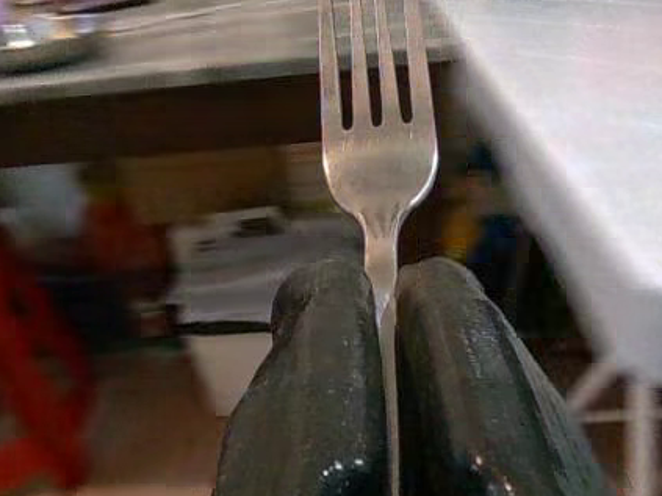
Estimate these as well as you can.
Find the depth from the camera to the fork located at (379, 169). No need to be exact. I'd estimate 12cm.
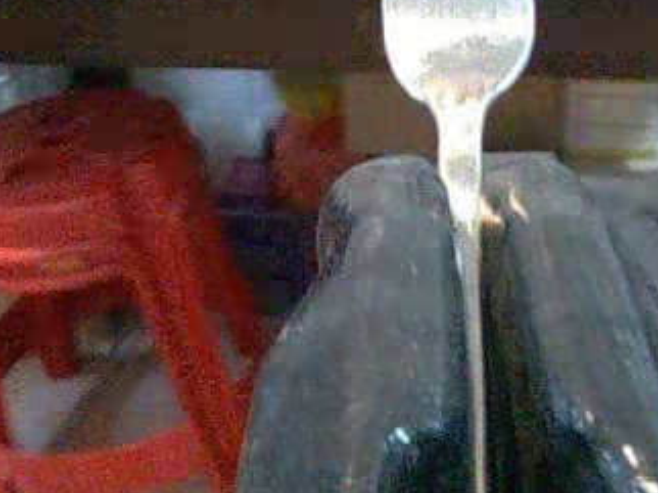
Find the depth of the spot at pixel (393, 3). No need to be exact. I'd estimate 11cm.
